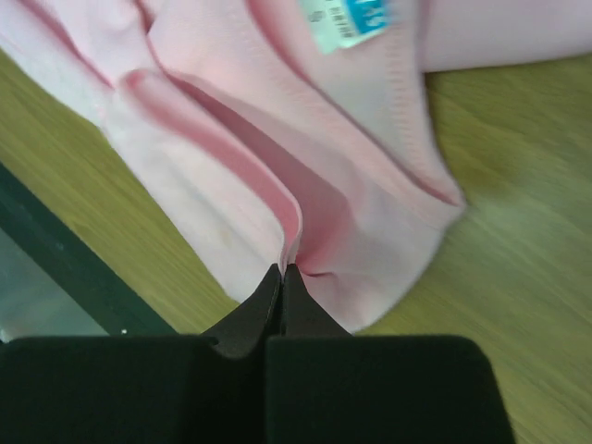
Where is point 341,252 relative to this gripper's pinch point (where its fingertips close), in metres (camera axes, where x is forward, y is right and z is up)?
(0.057, 0.030, 0.004)

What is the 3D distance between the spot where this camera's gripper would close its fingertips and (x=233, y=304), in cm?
15.4

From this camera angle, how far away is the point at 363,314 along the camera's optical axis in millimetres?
220

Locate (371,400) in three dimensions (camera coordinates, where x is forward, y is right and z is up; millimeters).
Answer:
(30, 6, -15)

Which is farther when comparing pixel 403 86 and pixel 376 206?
pixel 376 206

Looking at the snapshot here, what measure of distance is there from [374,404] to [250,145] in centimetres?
18.3

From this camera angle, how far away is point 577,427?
189 mm

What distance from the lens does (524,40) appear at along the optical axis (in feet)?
0.395

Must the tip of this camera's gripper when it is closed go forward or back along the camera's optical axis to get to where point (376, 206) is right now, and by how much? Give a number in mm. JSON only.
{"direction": "forward", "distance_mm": 34}

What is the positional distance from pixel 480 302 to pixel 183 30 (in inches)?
8.12

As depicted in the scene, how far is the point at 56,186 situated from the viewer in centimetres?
34.4

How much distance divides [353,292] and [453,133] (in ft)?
0.346

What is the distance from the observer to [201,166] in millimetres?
216

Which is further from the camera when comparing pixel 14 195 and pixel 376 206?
pixel 14 195

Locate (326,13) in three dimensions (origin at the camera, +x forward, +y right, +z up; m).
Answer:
(0.128, 0.010, 0.075)

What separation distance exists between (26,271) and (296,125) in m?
0.499

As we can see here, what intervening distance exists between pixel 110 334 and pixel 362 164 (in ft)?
1.330

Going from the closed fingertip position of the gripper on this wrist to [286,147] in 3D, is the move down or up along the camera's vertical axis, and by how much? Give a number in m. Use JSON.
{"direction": "up", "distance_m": 0.060}

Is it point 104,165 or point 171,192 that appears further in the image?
point 104,165

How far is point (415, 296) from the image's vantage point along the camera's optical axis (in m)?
0.201

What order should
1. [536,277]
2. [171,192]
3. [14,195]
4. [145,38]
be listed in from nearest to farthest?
[536,277] → [145,38] → [171,192] → [14,195]

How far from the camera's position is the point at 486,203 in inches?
6.31

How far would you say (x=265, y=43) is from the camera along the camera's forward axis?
0.164 m

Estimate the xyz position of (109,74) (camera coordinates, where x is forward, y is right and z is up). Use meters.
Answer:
(0.223, -0.116, 0.093)

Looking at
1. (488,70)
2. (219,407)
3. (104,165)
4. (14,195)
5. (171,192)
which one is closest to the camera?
(219,407)

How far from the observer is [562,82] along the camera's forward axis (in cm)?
12.9

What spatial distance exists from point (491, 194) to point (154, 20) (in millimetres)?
194
